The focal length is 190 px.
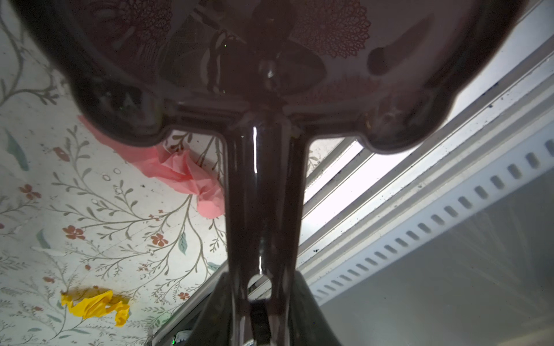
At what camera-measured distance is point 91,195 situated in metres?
0.157

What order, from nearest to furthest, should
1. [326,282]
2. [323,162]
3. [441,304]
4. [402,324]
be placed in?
[323,162]
[326,282]
[441,304]
[402,324]

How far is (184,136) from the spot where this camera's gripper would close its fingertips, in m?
0.096

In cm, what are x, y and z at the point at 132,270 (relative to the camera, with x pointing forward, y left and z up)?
(20.9, 13.8, -10.0)

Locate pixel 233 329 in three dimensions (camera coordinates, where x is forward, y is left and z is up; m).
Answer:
(0.072, 0.010, -0.055)

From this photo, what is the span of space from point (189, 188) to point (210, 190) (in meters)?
0.014

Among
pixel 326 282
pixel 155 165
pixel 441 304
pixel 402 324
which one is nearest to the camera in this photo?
pixel 155 165

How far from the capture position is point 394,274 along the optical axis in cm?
20.6

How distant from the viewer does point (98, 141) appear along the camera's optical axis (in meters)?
0.133

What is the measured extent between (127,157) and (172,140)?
29 millimetres

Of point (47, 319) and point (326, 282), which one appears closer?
point (326, 282)

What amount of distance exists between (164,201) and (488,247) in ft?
0.973

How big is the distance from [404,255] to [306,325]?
0.185 metres

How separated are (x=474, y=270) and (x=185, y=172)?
295mm

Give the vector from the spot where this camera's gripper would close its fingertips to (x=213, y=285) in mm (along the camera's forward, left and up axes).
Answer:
(127, 53, -71)

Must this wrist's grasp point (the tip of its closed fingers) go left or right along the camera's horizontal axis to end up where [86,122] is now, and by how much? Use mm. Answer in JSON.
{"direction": "left", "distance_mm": 113}

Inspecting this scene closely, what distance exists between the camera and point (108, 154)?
0.454 feet

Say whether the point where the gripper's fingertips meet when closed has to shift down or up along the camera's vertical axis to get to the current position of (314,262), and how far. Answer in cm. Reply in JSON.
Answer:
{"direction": "down", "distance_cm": 3.5}

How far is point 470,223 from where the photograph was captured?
16.7 cm

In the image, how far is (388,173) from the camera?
0.475ft

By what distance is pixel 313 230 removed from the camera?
176 millimetres

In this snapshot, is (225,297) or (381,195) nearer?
(225,297)

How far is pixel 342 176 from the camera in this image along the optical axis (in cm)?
14.6

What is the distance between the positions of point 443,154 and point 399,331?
0.272 m

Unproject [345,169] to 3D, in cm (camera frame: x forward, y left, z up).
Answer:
(14.3, -6.3, 0.2)

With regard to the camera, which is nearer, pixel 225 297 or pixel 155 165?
pixel 225 297

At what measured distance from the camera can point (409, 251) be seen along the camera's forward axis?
18.7 cm
